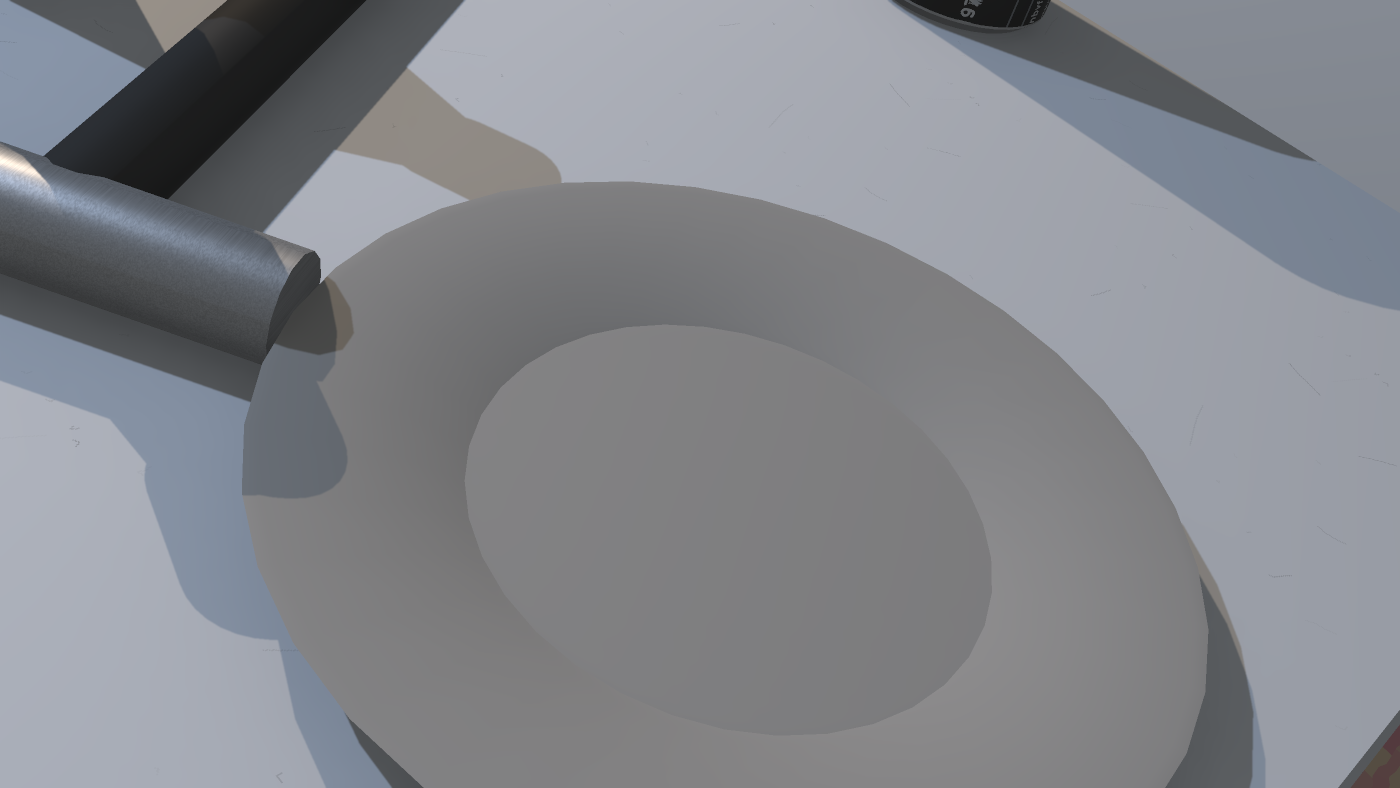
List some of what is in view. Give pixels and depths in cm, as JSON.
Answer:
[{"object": "plate", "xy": [711, 511], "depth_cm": 30.7}]

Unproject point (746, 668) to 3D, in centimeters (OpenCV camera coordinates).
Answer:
(0.9, 5.4, 27.8)

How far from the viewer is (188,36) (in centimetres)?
35.5

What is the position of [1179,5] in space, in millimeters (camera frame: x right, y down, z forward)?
(291, -236, 867)

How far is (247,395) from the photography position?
304mm

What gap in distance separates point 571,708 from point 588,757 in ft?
0.039

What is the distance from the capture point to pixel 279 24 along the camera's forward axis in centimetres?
37.1

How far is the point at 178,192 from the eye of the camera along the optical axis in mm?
347

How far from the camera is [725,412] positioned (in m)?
0.331

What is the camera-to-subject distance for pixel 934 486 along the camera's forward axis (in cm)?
33.1

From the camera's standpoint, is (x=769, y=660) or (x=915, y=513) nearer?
(x=769, y=660)

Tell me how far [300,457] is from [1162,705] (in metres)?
0.177

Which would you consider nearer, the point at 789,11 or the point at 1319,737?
the point at 1319,737

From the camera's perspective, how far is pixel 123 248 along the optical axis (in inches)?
11.60

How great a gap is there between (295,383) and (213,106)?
3.59 inches

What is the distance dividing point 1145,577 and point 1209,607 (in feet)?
0.093

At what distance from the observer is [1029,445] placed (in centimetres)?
34.0

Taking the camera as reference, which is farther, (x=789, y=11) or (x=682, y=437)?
(x=789, y=11)
